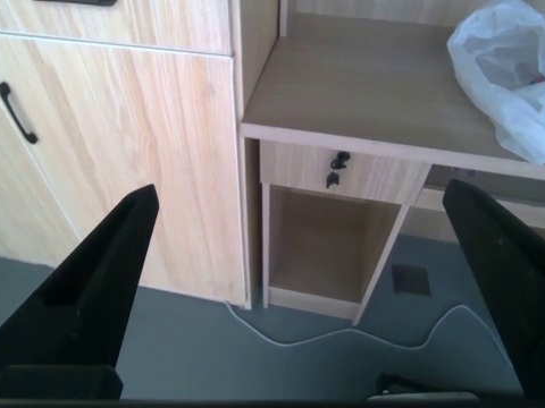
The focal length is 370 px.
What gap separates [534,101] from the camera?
54.5 cm

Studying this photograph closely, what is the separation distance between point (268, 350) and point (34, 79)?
839mm

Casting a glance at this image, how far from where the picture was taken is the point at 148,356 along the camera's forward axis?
999 millimetres

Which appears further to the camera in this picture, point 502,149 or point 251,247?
point 251,247

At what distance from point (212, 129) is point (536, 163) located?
502 millimetres

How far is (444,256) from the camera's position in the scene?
1234mm

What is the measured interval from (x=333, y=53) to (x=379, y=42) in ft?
0.382

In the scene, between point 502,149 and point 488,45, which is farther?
point 488,45

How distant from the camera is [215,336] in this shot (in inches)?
41.11

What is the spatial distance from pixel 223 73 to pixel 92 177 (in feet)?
1.280

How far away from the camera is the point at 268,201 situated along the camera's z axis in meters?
0.760

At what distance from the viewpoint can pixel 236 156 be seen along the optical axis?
2.158ft

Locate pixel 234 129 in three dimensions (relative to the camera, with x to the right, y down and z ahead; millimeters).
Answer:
(-65, -122, 619)

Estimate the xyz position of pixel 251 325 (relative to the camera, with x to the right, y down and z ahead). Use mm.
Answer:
(-63, 355, 1069)

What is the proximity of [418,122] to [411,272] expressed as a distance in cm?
70.1

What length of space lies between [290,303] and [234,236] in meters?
0.365

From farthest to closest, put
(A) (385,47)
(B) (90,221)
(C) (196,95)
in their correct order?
(B) (90,221) > (A) (385,47) > (C) (196,95)

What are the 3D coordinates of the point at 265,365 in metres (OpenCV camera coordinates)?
(-0.022, 0.442, 1.002)

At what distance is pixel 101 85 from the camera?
1.954 feet

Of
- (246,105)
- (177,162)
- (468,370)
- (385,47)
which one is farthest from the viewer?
(468,370)

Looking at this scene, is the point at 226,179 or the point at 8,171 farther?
the point at 8,171

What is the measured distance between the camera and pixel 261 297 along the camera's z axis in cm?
111.2

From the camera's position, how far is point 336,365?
1.013m
